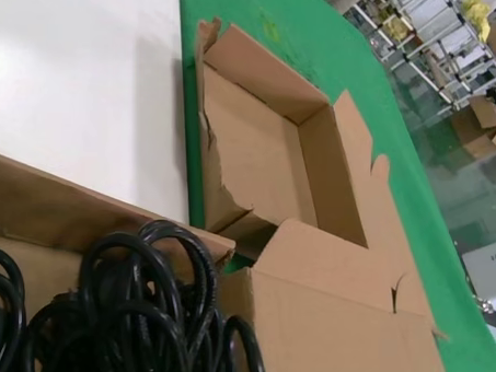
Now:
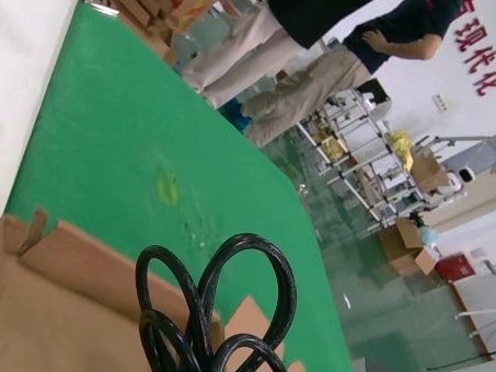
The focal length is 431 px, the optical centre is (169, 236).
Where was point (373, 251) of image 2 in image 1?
[445, 136]
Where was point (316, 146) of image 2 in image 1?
[377, 28]
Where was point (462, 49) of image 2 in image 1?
out of view
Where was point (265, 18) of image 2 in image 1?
out of view
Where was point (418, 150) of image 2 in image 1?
out of view
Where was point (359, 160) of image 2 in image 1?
[426, 38]
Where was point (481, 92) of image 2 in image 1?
out of view
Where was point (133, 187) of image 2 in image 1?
[248, 27]
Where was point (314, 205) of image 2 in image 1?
hidden
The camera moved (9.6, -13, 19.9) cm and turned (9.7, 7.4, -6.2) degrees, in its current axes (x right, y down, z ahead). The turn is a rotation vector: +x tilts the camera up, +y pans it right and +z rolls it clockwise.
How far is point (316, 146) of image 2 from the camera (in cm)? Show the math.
Same point in image 1: (377, 28)
Lens distortion: small
Corrected for the turn = (377, 28) rotated by (-9.7, -7.4, 6.2) degrees = (317, 138)
Disparity in y = 138 − 146 = -8 px, too small to triangulate
Depth by eye ≈ 413.7 cm
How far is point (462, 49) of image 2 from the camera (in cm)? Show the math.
Same point in image 1: out of view, so can't triangulate
Depth by eye ≈ 454.9 cm
